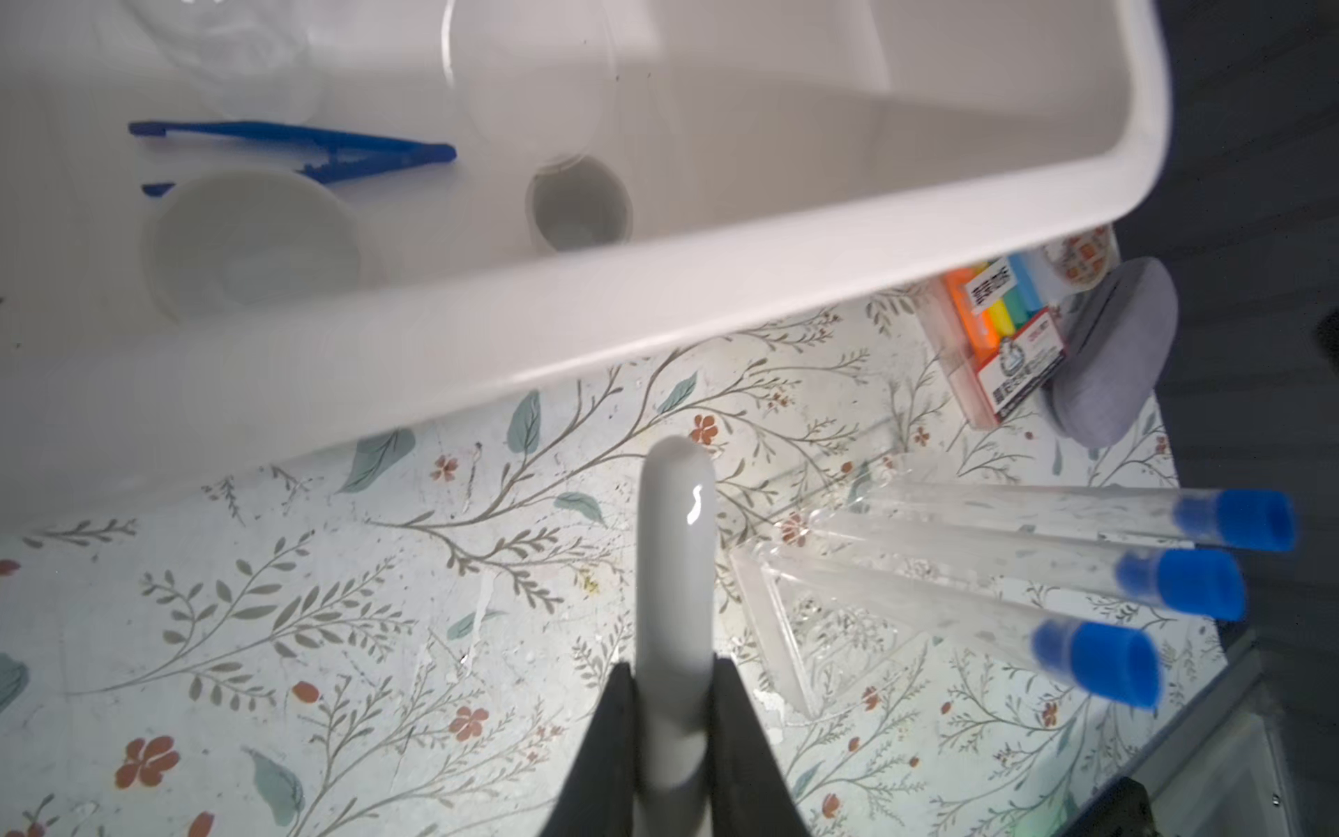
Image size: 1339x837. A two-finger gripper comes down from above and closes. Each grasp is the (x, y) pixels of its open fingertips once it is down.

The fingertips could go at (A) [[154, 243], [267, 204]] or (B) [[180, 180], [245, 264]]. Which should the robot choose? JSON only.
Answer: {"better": "B", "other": "too_narrow"}

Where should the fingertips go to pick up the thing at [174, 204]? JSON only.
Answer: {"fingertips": [[186, 162], [276, 273]]}

